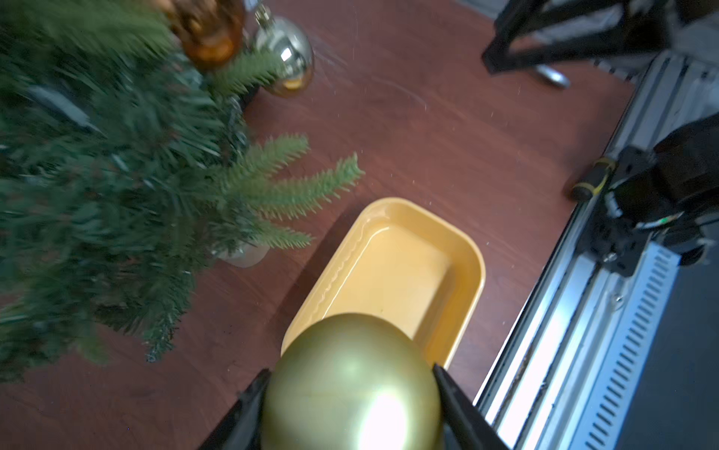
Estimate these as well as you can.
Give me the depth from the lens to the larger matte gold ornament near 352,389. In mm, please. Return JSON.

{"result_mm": 70}

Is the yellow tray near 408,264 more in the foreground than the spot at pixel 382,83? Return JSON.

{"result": true}

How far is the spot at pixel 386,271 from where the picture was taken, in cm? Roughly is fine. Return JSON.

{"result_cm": 35}

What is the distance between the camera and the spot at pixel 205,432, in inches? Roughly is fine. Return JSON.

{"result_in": 12}

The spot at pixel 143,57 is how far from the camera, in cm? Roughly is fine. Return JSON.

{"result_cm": 12}

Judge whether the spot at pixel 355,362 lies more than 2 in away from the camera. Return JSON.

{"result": true}

